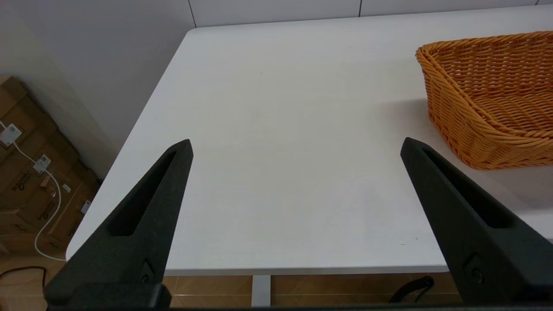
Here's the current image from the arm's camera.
**Question:** What's the depth to the surface at (x=485, y=118), in cm? Round it. Answer in a sentence.
**Answer:** Looking through the camera, the surface at (x=485, y=118) is about 29 centimeters away.

**Question:** Which one is closer up, the surface at (x=81, y=279) or the surface at (x=516, y=106)? Answer in a sentence.
**Answer:** Of the surface at (x=81, y=279) and the surface at (x=516, y=106), the shallower in depth is the surface at (x=81, y=279).

**Question:** So how far away from us is the surface at (x=23, y=72) in this picture, in cm? Round it. Answer in a sentence.
**Answer:** Judging by eye, the surface at (x=23, y=72) is 75 centimeters from the camera.

**Question:** The surface at (x=516, y=106) from the surface at (x=298, y=33), distance, in cm? Round it. Answer in a sentence.
**Answer:** A string stretched from the surface at (x=516, y=106) to the surface at (x=298, y=33) would measure 42 centimeters.

**Question:** The surface at (x=513, y=277) is how far from the camera, in cm? Round it. Answer in a sentence.
**Answer:** The camera's distance to the surface at (x=513, y=277) comes out to 6 centimeters.

**Question:** Between the surface at (x=485, y=118) and the surface at (x=107, y=255), what's the distance, in cm? Round it. Answer in a sentence.
**Answer:** The real-world distance between the surface at (x=485, y=118) and the surface at (x=107, y=255) is approximately 35 centimeters.

**Question:** How far away from the viewer does the surface at (x=107, y=255) sit, in cm? Round it. Answer in a sentence.
**Answer:** From where the picture was taken, the surface at (x=107, y=255) is about 7 centimeters away.

